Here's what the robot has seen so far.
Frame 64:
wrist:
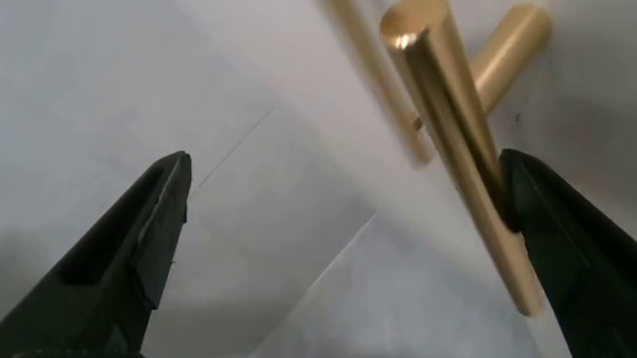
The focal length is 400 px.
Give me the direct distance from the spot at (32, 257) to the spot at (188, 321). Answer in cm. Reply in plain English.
They're about 29.8 centimeters apart.
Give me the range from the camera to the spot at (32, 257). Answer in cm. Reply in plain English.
Looks like 52.0 centimeters.
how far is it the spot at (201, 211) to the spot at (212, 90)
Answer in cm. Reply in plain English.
Around 19.5 centimeters, point to point.
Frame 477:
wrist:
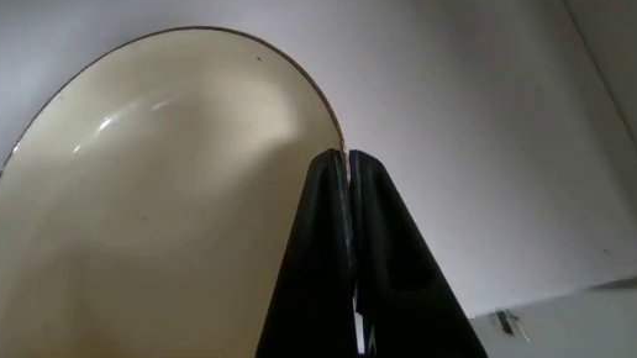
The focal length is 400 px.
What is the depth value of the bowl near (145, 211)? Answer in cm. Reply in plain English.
Estimated at 15.4 centimeters.
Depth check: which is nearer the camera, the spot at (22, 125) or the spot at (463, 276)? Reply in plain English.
The spot at (463, 276) is in front.
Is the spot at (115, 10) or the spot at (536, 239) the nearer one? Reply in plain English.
Pretty sure it's the spot at (536, 239).
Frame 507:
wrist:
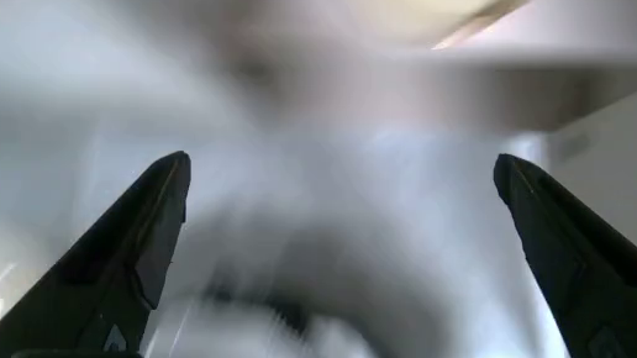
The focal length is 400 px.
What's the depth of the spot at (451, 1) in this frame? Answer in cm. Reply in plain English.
It's roughly 30.1 centimeters from the lens.
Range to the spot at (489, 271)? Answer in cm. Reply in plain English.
67.1 centimeters.
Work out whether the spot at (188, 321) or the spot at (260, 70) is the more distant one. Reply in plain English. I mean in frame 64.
I think the spot at (188, 321).
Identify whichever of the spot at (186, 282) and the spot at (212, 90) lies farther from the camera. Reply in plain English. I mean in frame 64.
The spot at (186, 282) is further.
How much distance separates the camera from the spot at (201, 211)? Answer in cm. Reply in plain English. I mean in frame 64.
It's 63.2 centimeters away.
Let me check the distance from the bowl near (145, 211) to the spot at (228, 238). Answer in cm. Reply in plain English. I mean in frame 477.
About 3.5 centimeters, straight-line.
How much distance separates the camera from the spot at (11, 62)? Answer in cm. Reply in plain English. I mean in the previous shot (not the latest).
The depth is 19.1 centimeters.
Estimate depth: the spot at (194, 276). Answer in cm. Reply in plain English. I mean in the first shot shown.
Maybe 69.2 centimeters.
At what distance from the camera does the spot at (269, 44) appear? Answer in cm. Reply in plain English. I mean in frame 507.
32.9 centimeters from the camera.
